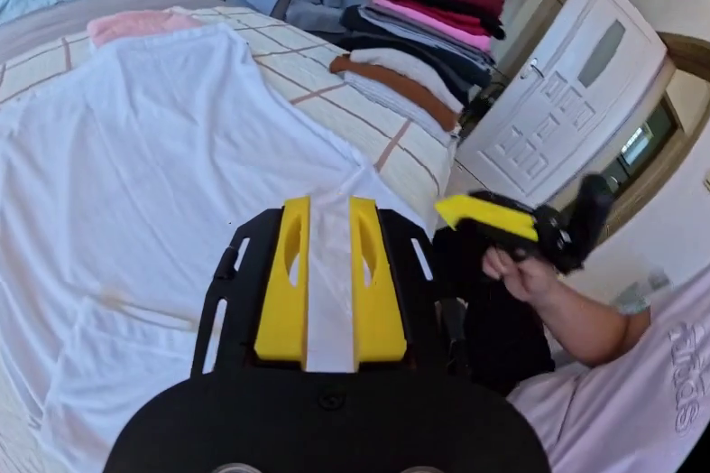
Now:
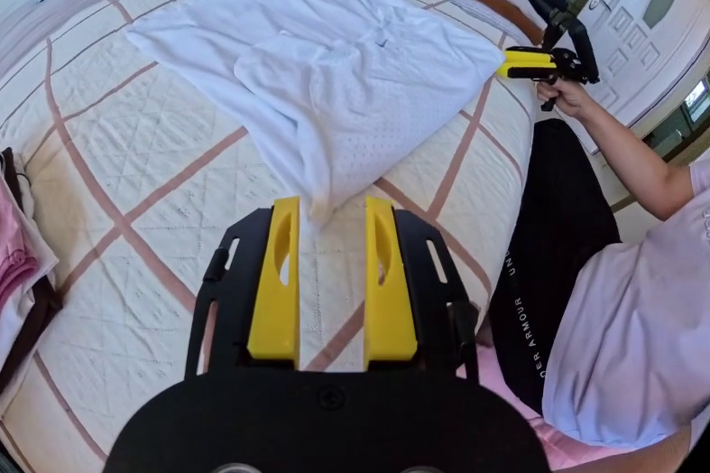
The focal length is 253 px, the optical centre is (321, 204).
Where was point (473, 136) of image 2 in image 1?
hidden
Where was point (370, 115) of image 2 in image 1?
[113, 298]
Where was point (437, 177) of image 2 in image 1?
hidden
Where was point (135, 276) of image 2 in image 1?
out of view
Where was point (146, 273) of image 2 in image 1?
out of view
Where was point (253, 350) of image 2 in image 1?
on the gripper
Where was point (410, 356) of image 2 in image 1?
on the gripper
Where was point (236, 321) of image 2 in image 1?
on the gripper
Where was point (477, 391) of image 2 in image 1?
on the gripper
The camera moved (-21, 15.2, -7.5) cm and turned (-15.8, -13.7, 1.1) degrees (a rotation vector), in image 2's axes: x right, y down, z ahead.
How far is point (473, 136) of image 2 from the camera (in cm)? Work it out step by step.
In image 1: hidden, so can't triangulate
Depth by eye: about 34.1 cm
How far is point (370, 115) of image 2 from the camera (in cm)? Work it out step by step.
In image 1: (113, 298)
Lens distortion: too large to triangulate
Depth by eye: about 31.7 cm
